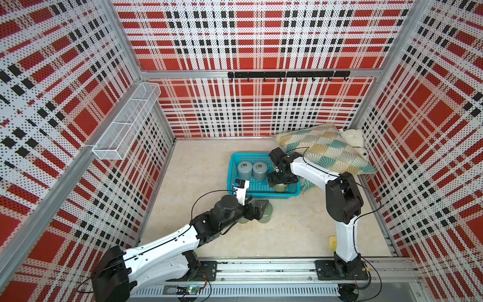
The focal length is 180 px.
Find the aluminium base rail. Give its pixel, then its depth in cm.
(206, 276), 73.5 cm
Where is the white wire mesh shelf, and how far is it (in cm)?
(114, 144), 69.5 cm
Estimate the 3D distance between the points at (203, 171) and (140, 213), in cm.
37.6
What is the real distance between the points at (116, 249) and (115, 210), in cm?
40.6
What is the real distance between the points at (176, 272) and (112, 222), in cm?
36.9
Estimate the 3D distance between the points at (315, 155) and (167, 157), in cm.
91.7
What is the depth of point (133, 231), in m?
0.875
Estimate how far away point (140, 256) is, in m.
0.447
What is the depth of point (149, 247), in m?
0.465
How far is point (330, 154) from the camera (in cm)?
93.9
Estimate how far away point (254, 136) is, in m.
1.297
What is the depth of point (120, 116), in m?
0.746
